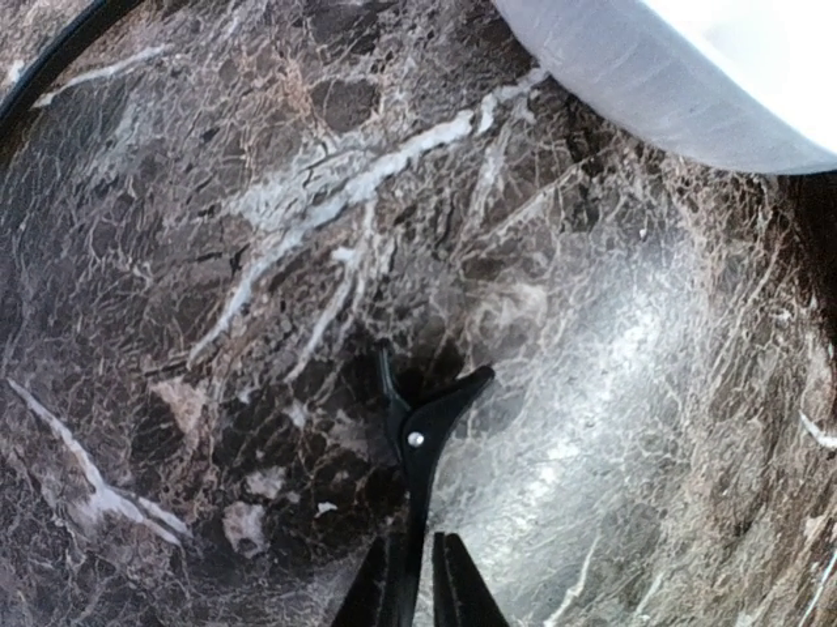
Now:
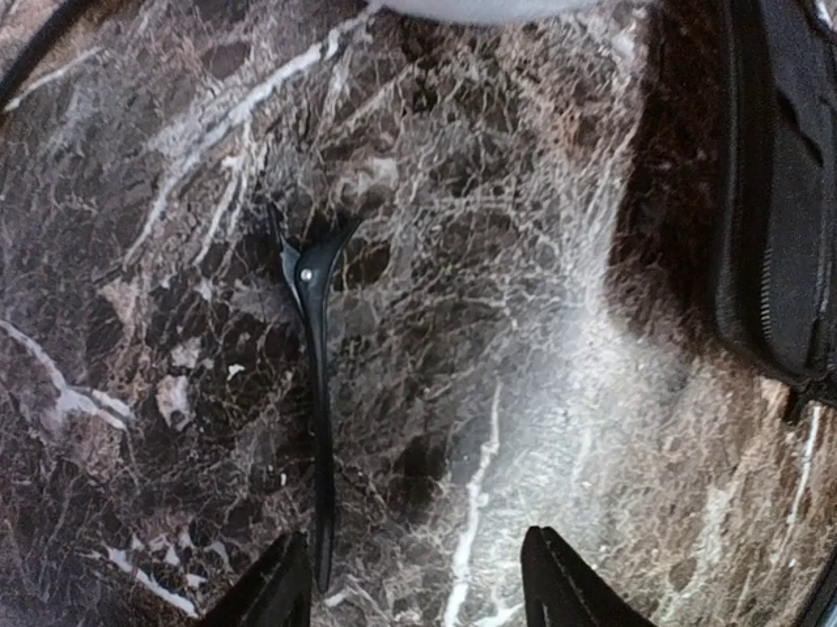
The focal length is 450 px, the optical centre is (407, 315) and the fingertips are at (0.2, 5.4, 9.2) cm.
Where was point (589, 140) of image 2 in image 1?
[729, 285]
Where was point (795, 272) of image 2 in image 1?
out of view
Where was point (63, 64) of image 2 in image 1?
[116, 59]
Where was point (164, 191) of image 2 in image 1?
[249, 276]
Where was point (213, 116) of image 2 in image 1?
[324, 185]
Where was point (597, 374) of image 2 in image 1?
[682, 524]
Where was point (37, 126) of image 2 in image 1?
[74, 139]
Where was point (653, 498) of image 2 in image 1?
[695, 624]
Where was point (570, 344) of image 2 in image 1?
[668, 498]
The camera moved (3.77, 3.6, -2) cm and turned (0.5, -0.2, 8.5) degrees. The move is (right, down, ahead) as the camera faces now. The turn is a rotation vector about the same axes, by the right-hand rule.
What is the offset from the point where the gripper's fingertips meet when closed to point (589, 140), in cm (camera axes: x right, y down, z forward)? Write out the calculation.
Same point in image 1: (729, 285)
Lens distortion: too large to triangulate
Depth by eye ≈ 13.6 cm
Right of the camera ≈ 6.2 cm
Down from the camera ≈ -5.9 cm
Offset = (right, down, depth) - fingertips = (6.2, -5.9, 13.6) - (0.2, 5.4, 9.2) = (6.0, -11.3, 4.4) cm
Is that point where the fingertips would close? no
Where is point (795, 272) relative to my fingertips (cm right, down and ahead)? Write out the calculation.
Same point in image 1: out of view, so can't triangulate
Depth by eye ≈ 9.9 cm
Right of the camera ≈ 11.7 cm
Down from the camera ≈ -1.3 cm
Offset = (right, down, depth) - fingertips = (11.7, -1.3, 9.9) - (0.2, 5.4, 9.2) = (11.5, -6.7, 0.7) cm
Is that point where the fingertips would close? no
